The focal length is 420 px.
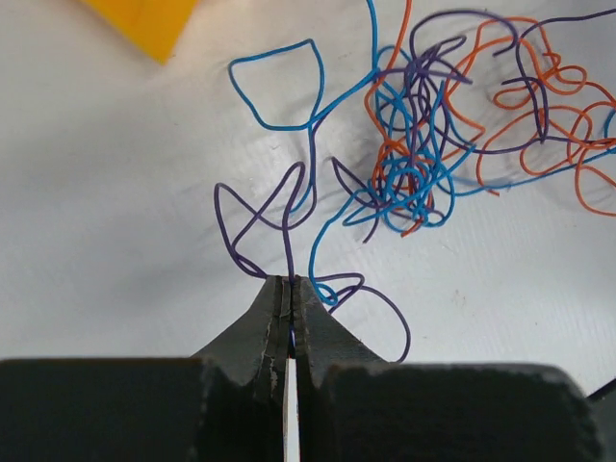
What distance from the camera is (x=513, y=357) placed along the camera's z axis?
26.5cm

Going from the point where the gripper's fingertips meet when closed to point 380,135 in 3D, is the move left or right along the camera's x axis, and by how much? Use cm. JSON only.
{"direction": "right", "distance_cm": 4.3}

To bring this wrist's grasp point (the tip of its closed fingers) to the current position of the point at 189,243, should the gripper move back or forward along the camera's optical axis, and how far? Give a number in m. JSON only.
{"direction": "forward", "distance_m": 0.054}

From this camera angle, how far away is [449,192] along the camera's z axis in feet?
0.778

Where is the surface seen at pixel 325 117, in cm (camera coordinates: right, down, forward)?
(0.9, -5.7, 21.3)

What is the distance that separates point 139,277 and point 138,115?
76 millimetres

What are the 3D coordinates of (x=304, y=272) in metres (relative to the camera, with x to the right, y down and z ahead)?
(-0.002, 0.022, 0.221)

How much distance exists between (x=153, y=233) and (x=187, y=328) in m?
0.051

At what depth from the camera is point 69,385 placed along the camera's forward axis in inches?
1.27

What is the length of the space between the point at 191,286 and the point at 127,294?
0.030 meters

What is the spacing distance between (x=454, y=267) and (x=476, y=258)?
15 millimetres

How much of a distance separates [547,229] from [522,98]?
8.0 centimetres

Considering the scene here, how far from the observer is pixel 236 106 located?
20.0 cm

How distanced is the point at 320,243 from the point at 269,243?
0.089 feet

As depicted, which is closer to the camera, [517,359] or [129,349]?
[129,349]

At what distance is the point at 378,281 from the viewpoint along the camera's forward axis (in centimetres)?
23.3

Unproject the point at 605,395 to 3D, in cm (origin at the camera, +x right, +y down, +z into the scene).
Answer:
(20.7, 11.4, 29.2)

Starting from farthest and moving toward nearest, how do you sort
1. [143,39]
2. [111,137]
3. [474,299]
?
[474,299] > [111,137] > [143,39]

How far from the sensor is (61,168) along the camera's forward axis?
7.22 inches

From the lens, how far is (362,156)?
221 millimetres

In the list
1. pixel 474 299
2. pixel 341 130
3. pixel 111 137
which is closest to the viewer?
pixel 111 137

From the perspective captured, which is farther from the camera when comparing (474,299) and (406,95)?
(474,299)

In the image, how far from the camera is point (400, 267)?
0.235 metres

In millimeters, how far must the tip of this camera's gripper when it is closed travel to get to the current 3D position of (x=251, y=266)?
67

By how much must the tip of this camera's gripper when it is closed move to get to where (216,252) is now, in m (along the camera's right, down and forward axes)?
(-0.040, -0.009, 0.058)

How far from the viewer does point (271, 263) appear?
21.5cm

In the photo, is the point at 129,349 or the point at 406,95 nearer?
the point at 129,349
